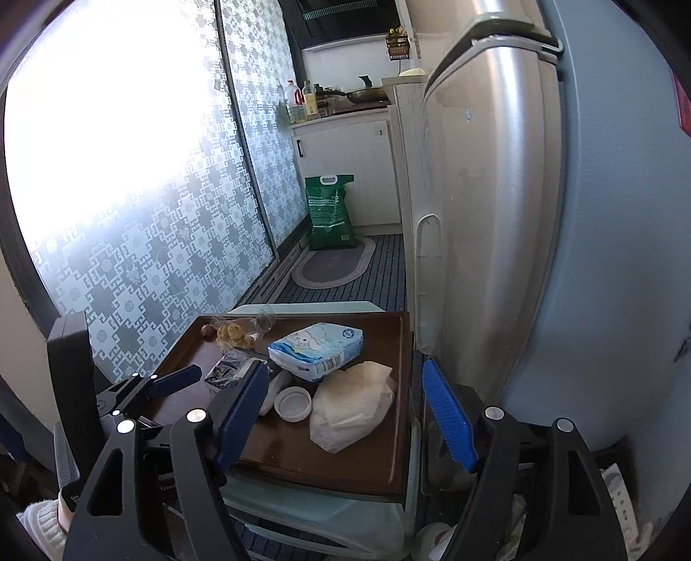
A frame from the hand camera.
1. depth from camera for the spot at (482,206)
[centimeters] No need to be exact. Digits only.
13
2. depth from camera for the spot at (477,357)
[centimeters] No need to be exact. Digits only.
17
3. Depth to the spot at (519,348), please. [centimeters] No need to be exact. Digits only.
15
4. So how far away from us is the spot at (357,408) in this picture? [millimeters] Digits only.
177
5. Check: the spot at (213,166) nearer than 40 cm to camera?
no
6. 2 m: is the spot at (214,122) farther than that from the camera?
no
